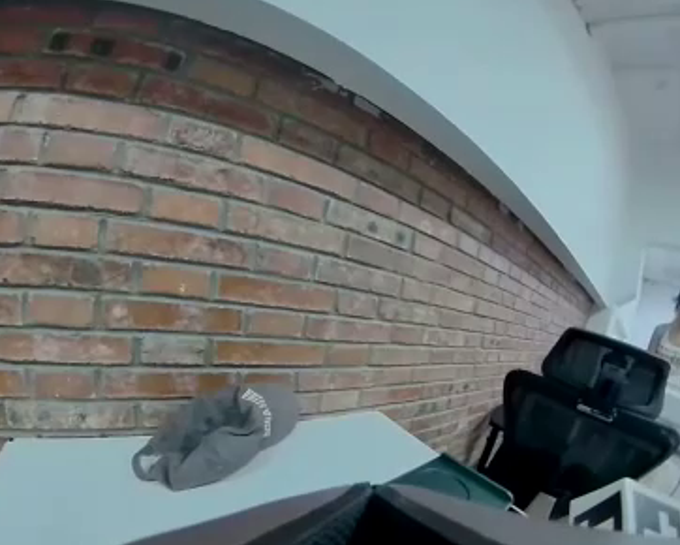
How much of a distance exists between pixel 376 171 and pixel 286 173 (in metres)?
0.21

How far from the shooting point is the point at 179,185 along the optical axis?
0.44 m

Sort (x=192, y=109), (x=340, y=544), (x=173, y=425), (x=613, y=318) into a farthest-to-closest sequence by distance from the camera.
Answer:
(x=613, y=318)
(x=192, y=109)
(x=173, y=425)
(x=340, y=544)

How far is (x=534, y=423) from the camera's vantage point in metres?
0.64

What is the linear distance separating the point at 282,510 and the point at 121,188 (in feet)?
1.62

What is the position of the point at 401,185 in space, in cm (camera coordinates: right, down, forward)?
(13.9, -20.9, 66.9)

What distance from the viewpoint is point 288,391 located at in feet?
1.66

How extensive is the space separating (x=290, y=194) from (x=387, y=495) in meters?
0.52

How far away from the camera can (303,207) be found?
1.806 ft

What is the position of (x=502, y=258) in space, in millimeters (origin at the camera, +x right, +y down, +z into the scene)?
(591, -74, 962)

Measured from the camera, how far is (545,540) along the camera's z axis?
0.04 m

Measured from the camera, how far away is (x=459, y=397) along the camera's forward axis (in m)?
0.93

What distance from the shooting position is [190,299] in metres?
0.45

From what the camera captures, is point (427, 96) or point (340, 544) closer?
point (340, 544)

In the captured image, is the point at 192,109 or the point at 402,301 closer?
the point at 192,109

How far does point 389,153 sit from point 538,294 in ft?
3.55

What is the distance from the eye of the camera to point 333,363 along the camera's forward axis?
61.4 centimetres

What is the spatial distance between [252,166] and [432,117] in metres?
0.36

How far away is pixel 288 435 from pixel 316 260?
1.134 ft

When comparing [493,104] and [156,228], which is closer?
[156,228]

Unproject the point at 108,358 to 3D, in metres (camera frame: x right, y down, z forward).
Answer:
(-0.380, 0.116, 0.382)

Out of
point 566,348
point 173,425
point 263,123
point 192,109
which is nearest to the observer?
point 173,425

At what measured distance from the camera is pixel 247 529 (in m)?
0.06
